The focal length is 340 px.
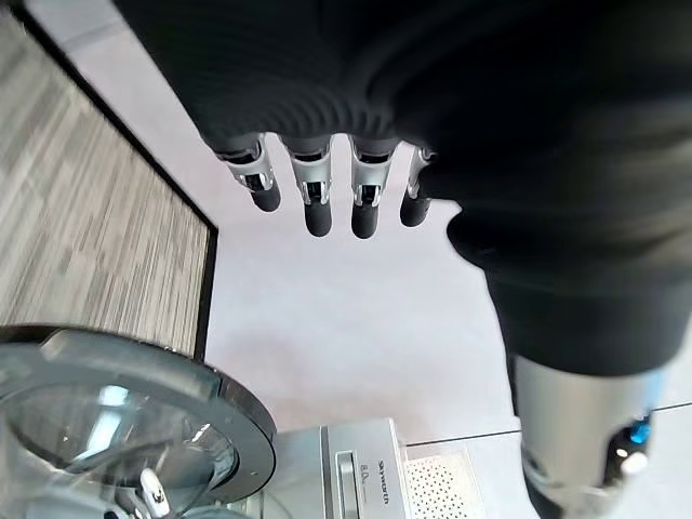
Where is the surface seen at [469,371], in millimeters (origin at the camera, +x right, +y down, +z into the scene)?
(393, 311, 1140)

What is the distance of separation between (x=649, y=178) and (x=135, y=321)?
4.269 feet

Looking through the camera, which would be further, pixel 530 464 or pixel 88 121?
pixel 88 121

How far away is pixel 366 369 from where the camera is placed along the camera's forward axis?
46.15 inches

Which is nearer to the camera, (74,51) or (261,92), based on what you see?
(261,92)

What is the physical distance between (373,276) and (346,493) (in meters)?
0.85

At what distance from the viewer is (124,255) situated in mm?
1101

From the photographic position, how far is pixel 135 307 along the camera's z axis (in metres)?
1.11

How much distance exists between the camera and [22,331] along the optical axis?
0.27 metres

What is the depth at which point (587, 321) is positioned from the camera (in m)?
0.06

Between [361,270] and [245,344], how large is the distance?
52.3 centimetres

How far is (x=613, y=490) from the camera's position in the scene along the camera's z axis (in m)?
0.08

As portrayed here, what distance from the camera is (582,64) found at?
0.04 meters

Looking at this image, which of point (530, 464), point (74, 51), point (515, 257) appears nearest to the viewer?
point (515, 257)

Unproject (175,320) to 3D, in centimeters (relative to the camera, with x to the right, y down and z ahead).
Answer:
(-68.6, 15.9, 130.3)

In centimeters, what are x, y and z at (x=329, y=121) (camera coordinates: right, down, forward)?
(-0.5, -3.5, 7.4)

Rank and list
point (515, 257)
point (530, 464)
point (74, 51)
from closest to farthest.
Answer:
1. point (515, 257)
2. point (530, 464)
3. point (74, 51)

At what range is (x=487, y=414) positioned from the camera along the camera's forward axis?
1076 mm

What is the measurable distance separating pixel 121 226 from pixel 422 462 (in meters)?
1.14

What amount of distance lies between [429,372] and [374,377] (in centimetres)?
18.9

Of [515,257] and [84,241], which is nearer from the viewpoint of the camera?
[515,257]

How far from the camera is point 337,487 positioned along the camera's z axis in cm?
57.5

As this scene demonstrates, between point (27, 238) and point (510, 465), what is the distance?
142.9 cm
